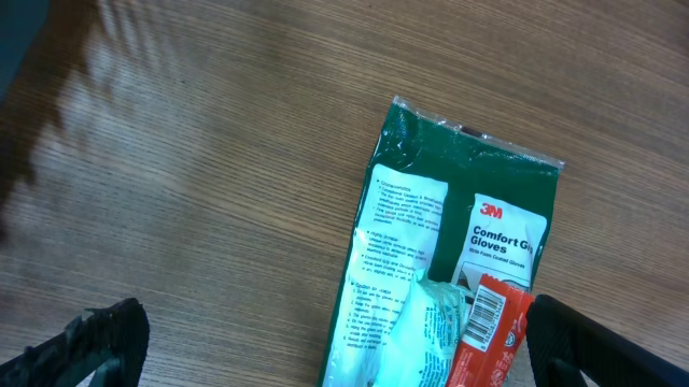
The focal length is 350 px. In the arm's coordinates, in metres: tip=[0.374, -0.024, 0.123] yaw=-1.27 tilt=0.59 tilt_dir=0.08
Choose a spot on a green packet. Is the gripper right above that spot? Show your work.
Green packet: pixel (453, 218)
Where the gripper would land: (312, 269)
Offset right in the picture ≈ 0.091 m
Offset up in the picture ≈ 0.034 m
Picture right, in the arm's axes = (cos(yaw), sin(yaw)) = (cos(-1.27), sin(-1.27)) = (0.296, -0.955)
Picture up, in the arm's axes = (-sin(yaw), cos(yaw)) = (0.955, 0.296)
Move = offset right × picture right + offset up × picture up = 0.091 × (0.296, -0.955) + 0.034 × (0.955, 0.296) = (0.059, -0.077) m
Target = tip + move = (0.374, -0.024) + (0.059, -0.077) = (0.433, -0.101) m
Length of the move = √(0.059² + (-0.077)²) = 0.097 m
Lined up (within 0.02 m)? 0.097 ≥ 0.02, so no
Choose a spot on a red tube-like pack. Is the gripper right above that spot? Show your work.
Red tube-like pack: pixel (496, 328)
Where the gripper would land: (312, 269)
Offset right in the picture ≈ 0.097 m
Offset up in the picture ≈ -0.027 m
Picture right, in the arm's axes = (cos(yaw), sin(yaw)) = (cos(-1.27), sin(-1.27)) = (0.296, -0.955)
Picture up, in the arm's axes = (-sin(yaw), cos(yaw)) = (0.955, 0.296)
Move = offset right × picture right + offset up × picture up = 0.097 × (0.296, -0.955) + (-0.027) × (0.955, 0.296) = (0.003, -0.101) m
Target = tip + move = (0.374, -0.024) + (0.003, -0.101) = (0.377, -0.125) m
Length of the move = √(0.003² + (-0.101)²) = 0.101 m
Lined up (within 0.02 m)? 0.101 ≥ 0.02, so no
